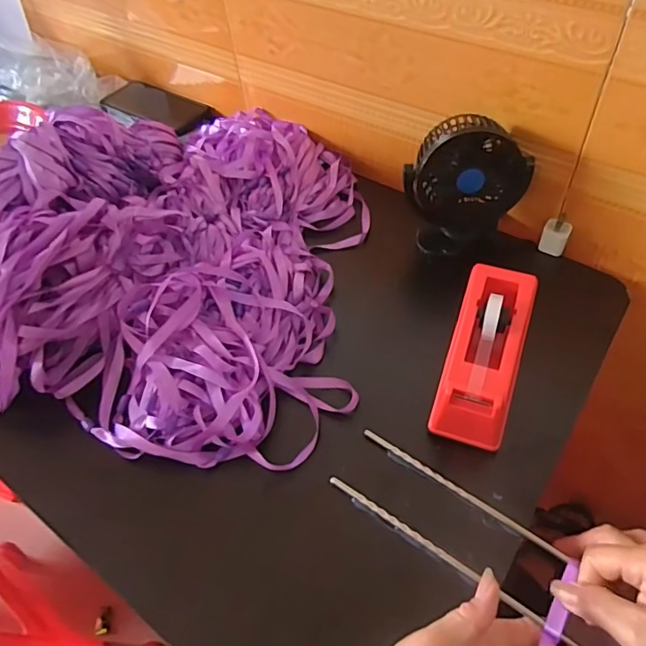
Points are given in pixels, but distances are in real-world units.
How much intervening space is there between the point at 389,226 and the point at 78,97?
0.576 meters

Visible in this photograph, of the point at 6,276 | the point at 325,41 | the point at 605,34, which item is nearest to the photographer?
the point at 605,34

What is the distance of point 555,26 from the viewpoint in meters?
0.420

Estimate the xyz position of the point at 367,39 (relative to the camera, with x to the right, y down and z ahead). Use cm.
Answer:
(4.8, -30.4, 54.0)

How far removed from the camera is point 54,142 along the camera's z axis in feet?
1.786

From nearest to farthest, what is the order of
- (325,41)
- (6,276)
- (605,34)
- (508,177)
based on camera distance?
(605,34) < (6,276) < (508,177) < (325,41)

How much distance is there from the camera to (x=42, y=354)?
476 mm

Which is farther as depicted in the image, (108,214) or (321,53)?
(321,53)

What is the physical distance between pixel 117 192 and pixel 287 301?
0.234 meters

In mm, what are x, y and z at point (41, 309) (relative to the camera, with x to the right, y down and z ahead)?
(-243, -12, 472)

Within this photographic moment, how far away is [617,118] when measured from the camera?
0.440 meters

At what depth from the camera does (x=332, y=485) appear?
0.423 metres

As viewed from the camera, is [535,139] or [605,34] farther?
[535,139]

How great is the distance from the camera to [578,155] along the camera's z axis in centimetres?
48.5

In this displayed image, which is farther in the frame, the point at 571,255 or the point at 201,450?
the point at 571,255

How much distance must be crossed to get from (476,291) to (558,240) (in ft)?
0.534

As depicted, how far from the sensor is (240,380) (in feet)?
1.527

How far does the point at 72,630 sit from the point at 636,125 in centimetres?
140.1

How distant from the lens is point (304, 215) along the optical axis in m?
0.613

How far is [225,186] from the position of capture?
1.939 feet

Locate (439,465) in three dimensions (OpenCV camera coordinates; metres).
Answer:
(0.096, 0.116, 0.421)

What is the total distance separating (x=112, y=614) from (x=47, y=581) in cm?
20.6

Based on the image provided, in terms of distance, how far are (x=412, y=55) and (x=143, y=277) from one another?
0.357 m
